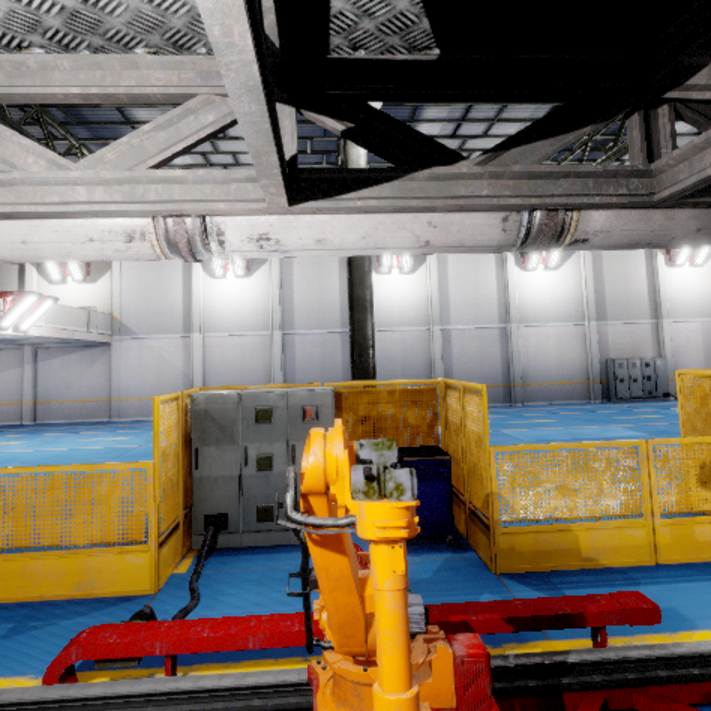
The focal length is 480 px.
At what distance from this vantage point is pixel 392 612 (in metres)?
2.04

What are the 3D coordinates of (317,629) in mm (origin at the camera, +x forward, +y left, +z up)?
(3770, 293, -2042)

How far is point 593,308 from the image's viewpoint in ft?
81.4

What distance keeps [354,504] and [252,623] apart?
2.38 meters

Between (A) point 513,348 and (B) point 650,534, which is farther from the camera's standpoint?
(A) point 513,348

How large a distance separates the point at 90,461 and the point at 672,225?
14808mm

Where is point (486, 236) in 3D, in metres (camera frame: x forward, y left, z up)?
(2.65, -0.73, 0.67)

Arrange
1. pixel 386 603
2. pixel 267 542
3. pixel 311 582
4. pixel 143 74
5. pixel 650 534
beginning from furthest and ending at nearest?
pixel 267 542 → pixel 650 534 → pixel 311 582 → pixel 143 74 → pixel 386 603

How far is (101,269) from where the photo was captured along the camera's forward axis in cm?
2348

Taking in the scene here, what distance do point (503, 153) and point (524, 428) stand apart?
52.5 ft

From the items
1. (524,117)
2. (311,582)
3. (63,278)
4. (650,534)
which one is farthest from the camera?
(63,278)

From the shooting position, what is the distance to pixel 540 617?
3891mm

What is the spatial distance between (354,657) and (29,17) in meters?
3.65

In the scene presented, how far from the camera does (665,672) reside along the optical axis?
367 centimetres

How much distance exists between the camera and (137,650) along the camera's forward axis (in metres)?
3.67

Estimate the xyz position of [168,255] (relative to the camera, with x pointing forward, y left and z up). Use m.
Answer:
(2.64, 1.05, 0.57)

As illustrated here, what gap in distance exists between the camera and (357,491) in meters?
2.17

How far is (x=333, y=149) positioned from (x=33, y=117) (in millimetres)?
8142

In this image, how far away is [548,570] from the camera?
19.8 feet

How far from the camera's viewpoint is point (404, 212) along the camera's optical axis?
253 cm

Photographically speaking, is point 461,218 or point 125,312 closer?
point 461,218

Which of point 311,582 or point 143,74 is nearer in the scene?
point 143,74

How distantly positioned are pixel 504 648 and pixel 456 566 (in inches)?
67.6
